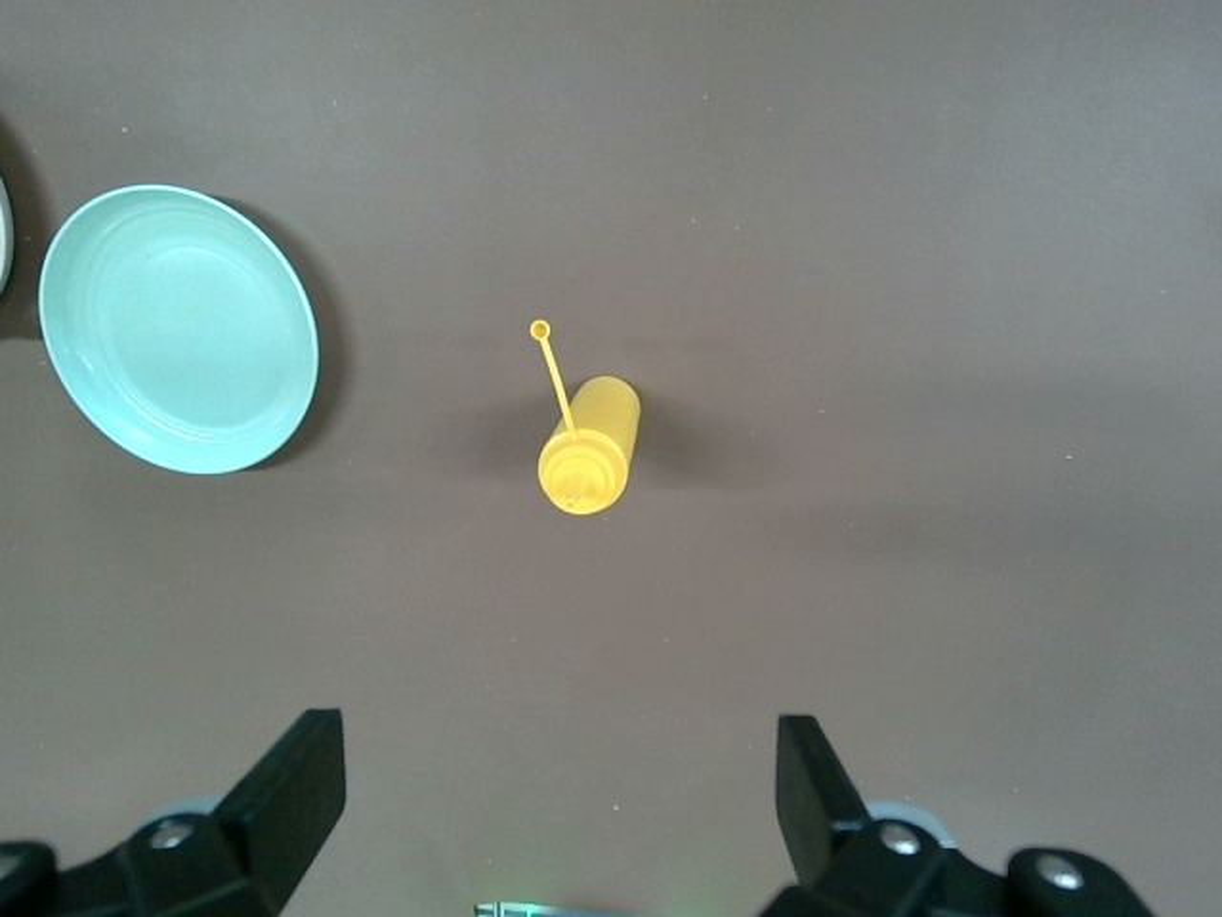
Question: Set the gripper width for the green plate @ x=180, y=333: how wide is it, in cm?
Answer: 20.0 cm

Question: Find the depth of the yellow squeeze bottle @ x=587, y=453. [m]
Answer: 0.376 m

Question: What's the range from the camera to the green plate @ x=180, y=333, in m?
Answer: 0.525 m

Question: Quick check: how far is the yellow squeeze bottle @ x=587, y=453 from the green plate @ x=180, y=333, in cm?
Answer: 34.4 cm

